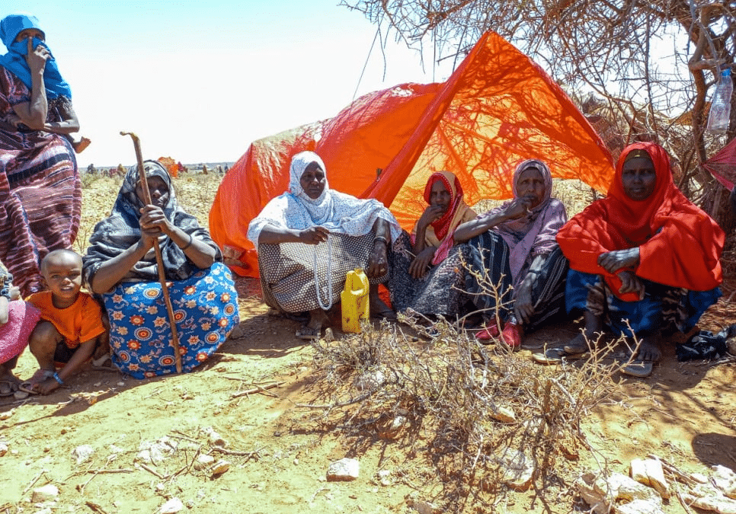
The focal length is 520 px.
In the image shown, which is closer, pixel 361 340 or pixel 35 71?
pixel 361 340

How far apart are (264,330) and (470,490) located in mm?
2270

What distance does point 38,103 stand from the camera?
3.65 m

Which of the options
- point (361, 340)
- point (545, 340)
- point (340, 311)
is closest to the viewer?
point (361, 340)

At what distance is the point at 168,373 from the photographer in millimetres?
3082

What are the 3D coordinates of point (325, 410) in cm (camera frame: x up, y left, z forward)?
(-70, 19, 240)

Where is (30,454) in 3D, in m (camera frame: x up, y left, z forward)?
(-0.87, 1.48, 2.31)

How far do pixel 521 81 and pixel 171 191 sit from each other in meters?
2.99

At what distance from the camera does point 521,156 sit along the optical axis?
506 centimetres

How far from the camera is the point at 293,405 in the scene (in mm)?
2549

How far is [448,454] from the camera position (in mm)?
2031

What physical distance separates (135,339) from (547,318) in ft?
8.18

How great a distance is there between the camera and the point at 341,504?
1.86 m

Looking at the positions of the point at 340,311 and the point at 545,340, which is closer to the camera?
the point at 545,340

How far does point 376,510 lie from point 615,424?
1.14 meters

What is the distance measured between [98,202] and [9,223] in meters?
7.33

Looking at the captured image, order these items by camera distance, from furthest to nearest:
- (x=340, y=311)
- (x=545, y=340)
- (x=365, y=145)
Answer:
(x=365, y=145)
(x=340, y=311)
(x=545, y=340)

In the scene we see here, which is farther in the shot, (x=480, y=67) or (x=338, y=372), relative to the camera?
(x=480, y=67)

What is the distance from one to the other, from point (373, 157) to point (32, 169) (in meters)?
2.82

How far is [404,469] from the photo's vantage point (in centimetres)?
199

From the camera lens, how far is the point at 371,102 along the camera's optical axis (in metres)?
5.10

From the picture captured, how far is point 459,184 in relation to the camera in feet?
12.9

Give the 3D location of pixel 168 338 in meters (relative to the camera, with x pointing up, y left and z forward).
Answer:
(-0.47, 1.15, 3.04)
